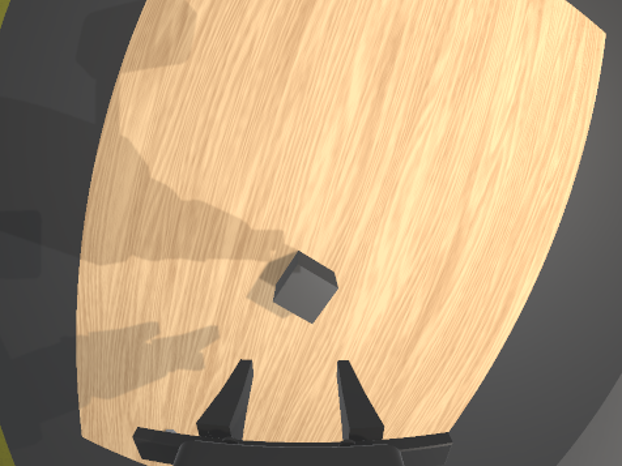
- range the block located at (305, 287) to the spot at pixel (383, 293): 67mm
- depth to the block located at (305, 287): 213mm
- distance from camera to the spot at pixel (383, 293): 248mm
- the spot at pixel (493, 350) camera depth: 264mm
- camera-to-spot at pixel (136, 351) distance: 257mm
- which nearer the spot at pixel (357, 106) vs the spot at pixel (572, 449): The spot at pixel (357, 106)
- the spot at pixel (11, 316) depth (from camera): 251mm
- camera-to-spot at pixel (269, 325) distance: 252mm
